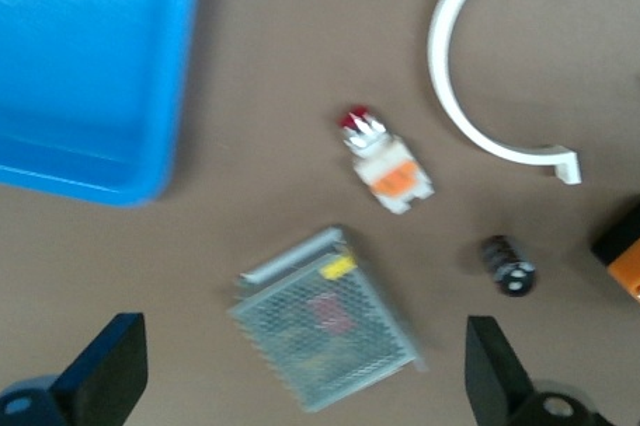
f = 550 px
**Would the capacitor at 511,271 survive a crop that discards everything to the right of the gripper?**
No.

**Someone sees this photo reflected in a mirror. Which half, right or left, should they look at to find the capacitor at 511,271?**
Left.

